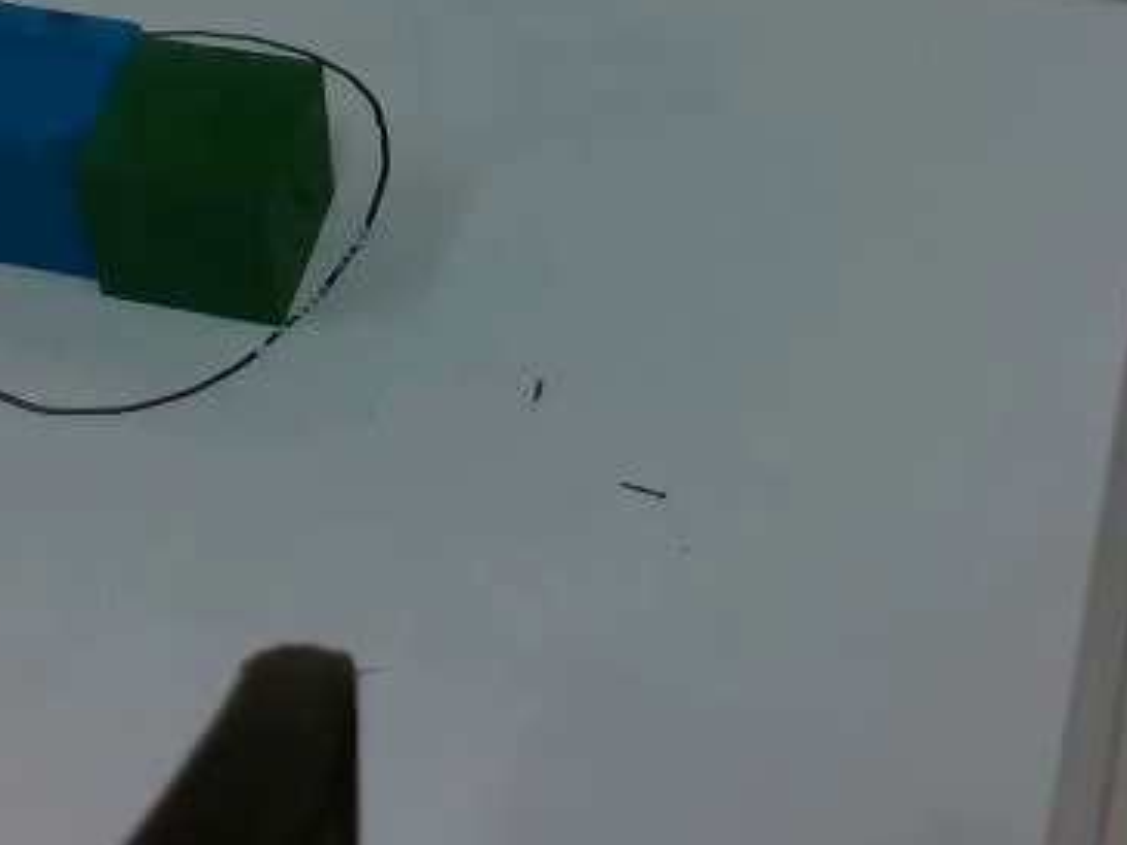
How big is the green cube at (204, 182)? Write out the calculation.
Actual span: about 6.7 cm
Edge pixels: (182, 309), (229, 47)
Span in pixels = sqrt((229 - 182)^2 + (309 - 47)^2) = 266 px
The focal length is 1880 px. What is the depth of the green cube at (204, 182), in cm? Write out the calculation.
Depth = focal length * actual span / span in pixels = 1880 * 6.7 / 266 = 47.4 cm
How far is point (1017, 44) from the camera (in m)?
0.540
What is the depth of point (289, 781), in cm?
9.7
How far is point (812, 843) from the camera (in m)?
0.377
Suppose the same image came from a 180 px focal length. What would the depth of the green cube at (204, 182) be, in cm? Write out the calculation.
Depth = focal length * actual span / span in pixels = 180 * 6.7 / 266 = 4.5 cm
